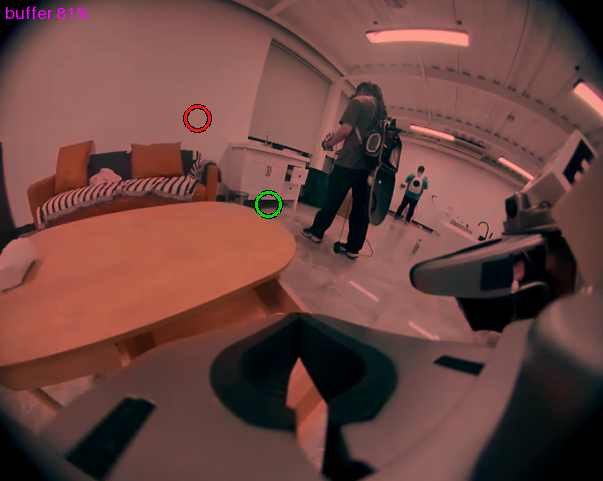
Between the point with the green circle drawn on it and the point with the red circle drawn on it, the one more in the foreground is the point with the red circle drawn on it.
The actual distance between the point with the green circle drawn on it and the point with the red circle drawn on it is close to 1.51 metres.
